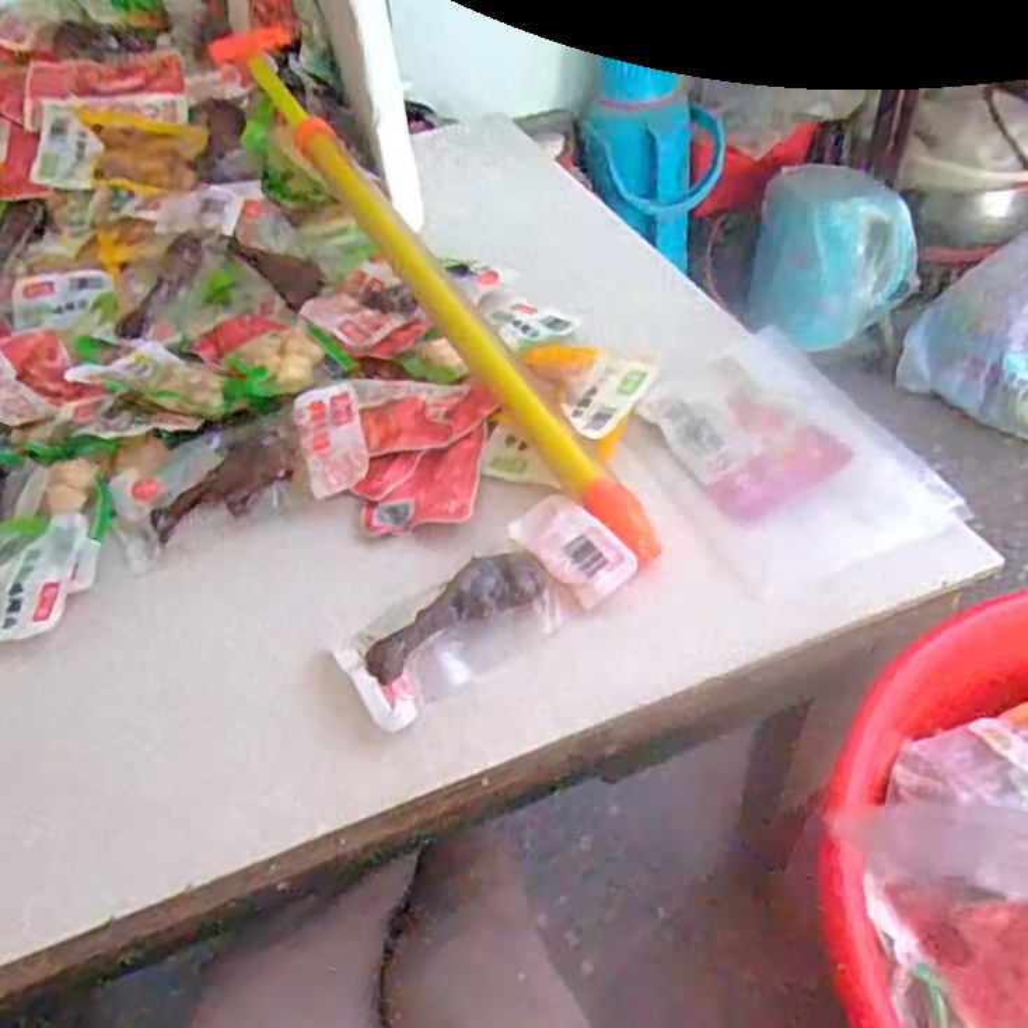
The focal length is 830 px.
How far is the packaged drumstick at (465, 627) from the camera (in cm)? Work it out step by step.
Opposite edges: (361, 704), (610, 529)
Actual size ≈ 16.6 cm
Size in pixels = √((610 - 361)² + (704 - 529)²) = 304 px
Distance from the camera = focal length × actual size / size in pixels = 830 × 16.6 / 304 = 45.3 cm
